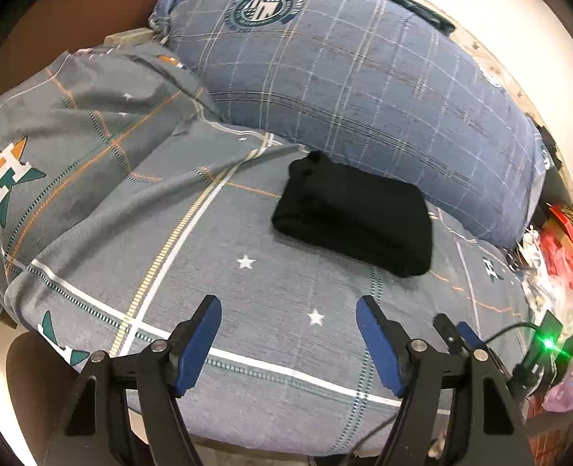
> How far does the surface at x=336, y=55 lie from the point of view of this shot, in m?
0.372 metres
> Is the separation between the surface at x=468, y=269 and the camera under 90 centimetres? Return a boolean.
true
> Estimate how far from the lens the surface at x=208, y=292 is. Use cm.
20.4 centimetres
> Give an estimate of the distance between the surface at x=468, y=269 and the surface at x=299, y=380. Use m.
0.399 metres
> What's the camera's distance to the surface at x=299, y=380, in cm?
17.9 centimetres
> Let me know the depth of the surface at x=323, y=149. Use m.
0.487 metres
